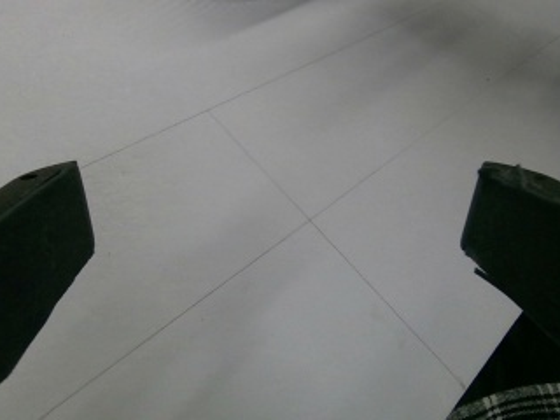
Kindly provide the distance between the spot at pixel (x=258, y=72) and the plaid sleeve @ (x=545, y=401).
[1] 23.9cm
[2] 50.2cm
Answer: [1] 23.9cm
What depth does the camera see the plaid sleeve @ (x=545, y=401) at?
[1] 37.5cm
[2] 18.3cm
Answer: [2] 18.3cm
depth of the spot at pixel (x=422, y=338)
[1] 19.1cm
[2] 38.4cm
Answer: [1] 19.1cm
